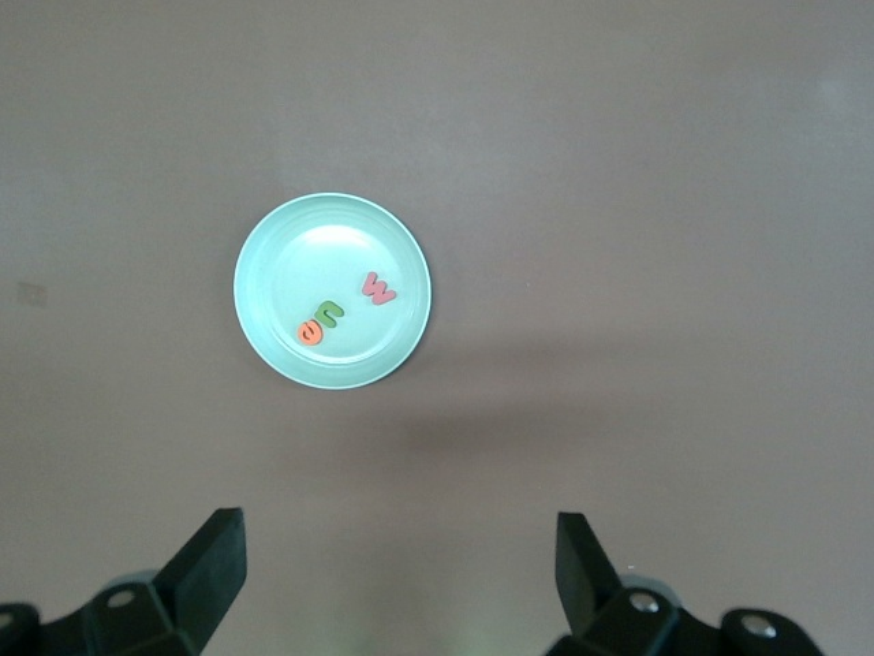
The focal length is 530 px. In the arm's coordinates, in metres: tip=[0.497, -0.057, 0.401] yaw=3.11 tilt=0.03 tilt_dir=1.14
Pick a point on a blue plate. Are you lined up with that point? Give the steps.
Blue plate: pixel (332, 280)
Going straight down, the gripper lands at: (430, 332)
Gap right in the image ≈ -0.102 m
Gap up in the image ≈ 0.056 m
Image right, in the arm's axes = (cos(yaw), sin(yaw)) = (cos(3.11), sin(3.11)) = (-1.000, 0.032)
Image up, in the arm's axes = (-sin(yaw), cos(yaw)) = (-0.032, -1.000)
Move = gap right × image right + gap up × image up = -0.102 × (-1.000, 0.032) + 0.056 × (-0.032, -1.000) = (0.100, -0.059) m
Goal = tip + move = (0.497, -0.057) + (0.100, -0.059) = (0.597, -0.116) m
Length of the move = √(0.100² + (-0.059)²) = 0.116 m
Lined up (within 0.02 m)? 0.116 ≥ 0.02, so no
